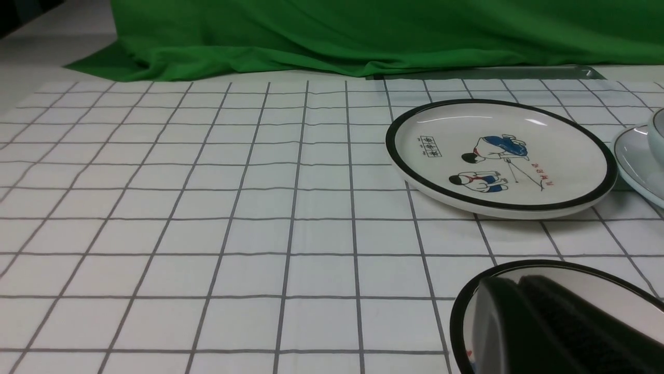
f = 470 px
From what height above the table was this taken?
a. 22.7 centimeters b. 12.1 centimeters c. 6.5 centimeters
a.
